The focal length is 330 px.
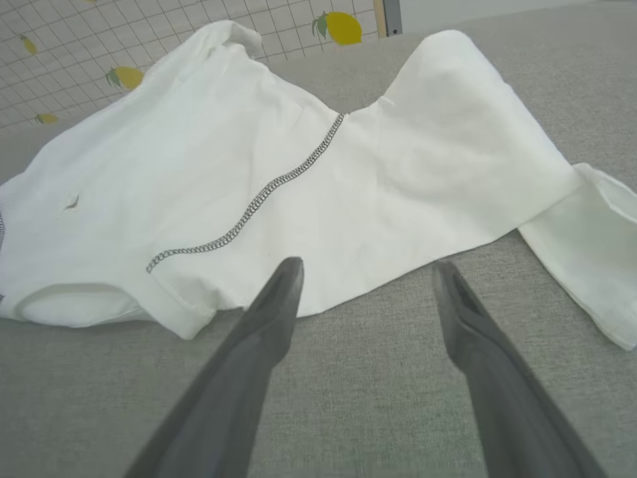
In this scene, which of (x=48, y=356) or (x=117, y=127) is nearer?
(x=48, y=356)

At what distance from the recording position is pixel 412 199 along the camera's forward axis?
20.1cm

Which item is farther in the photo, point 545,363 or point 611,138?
point 611,138

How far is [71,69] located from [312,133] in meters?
0.99

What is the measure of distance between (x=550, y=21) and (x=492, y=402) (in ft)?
1.32

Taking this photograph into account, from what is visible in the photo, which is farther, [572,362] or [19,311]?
[19,311]

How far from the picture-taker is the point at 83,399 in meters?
0.20

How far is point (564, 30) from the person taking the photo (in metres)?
0.28

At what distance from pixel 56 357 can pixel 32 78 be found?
3.504 feet

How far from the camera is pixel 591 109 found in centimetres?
21.2

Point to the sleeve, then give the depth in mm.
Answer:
[462,160], 187 mm

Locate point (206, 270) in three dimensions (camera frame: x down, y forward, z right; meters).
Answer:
(0.017, 0.188, -0.061)

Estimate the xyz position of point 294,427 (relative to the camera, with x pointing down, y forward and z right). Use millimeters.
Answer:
(90, 158, -11)

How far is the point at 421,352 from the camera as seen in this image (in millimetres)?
156

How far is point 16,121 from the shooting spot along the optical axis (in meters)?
1.04

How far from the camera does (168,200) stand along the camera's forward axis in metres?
0.26

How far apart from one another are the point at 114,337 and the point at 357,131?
21.1 centimetres

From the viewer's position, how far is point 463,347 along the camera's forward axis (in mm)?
76
